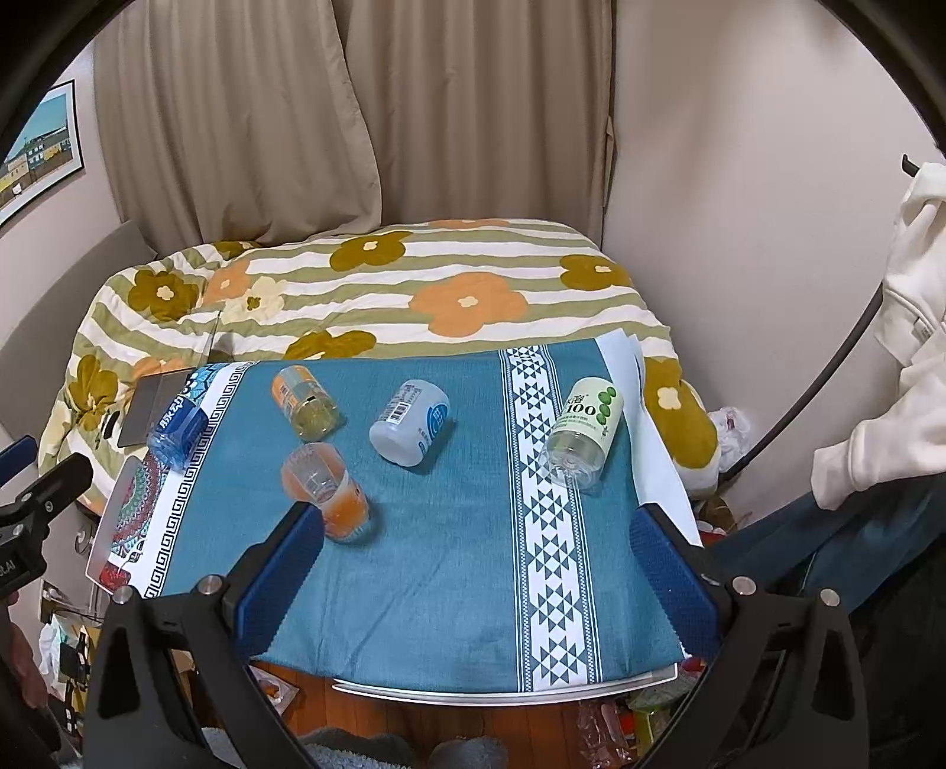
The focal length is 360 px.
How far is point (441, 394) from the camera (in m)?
0.374
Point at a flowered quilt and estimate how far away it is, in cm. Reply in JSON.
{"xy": [451, 287], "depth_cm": 93.5}
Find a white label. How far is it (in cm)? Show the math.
Pixel: (592, 407)
Edge pixels: (566, 401), (618, 423)
Size in the image = √((618 - 566)² + (423 - 401)²) = 56 px
Real size ≈ 5.7 cm
Distance from the camera = focal length · real size / size in the image = 360 · 5.7 / 56 = 36.6 cm
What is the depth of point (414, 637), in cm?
25.7
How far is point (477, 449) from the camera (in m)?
0.387
